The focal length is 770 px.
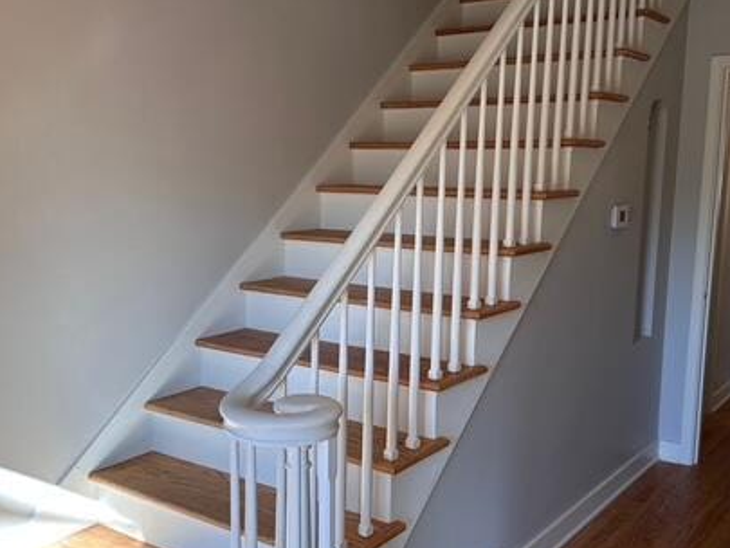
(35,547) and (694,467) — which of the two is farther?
(694,467)

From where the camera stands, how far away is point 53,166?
8.08ft

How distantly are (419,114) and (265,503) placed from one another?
1927mm

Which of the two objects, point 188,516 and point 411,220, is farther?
point 411,220

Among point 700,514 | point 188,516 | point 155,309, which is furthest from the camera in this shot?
point 700,514

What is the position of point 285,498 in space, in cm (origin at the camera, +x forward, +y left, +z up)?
(153, 16, -45)

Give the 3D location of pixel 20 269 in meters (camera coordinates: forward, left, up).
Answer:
(2.40, 1.03, 0.01)

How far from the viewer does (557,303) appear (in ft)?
9.65

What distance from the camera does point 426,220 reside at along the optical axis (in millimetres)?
3082

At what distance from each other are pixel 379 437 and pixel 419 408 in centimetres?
15

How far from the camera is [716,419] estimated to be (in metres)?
4.83

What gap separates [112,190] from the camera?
2628 millimetres

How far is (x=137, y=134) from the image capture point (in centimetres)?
269

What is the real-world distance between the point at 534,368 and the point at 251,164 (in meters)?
1.36

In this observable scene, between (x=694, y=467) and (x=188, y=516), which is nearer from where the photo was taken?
(x=188, y=516)

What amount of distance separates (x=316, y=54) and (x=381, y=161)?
0.52 meters

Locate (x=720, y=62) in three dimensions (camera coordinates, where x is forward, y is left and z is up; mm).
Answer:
(3745, -1748, 1042)

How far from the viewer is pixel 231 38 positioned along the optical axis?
2.97 m

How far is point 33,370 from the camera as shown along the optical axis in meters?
2.46

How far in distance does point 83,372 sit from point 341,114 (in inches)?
62.4

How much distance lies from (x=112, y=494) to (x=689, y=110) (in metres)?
3.19

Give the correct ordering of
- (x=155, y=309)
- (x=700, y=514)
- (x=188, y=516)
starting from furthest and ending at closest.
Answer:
(x=700, y=514) → (x=155, y=309) → (x=188, y=516)

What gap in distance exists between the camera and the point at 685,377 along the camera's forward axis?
4001 millimetres
